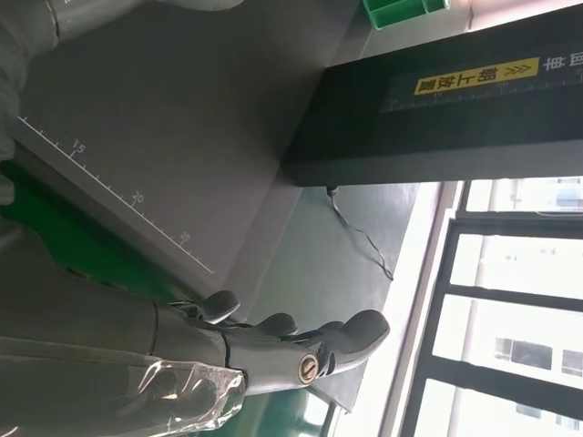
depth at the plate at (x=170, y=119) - 0.26 m
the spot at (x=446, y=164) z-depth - 0.28 m
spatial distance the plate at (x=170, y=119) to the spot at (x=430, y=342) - 1.75 m
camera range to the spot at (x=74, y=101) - 0.21 m
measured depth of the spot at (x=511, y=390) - 1.54 m
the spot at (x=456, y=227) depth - 1.77 m
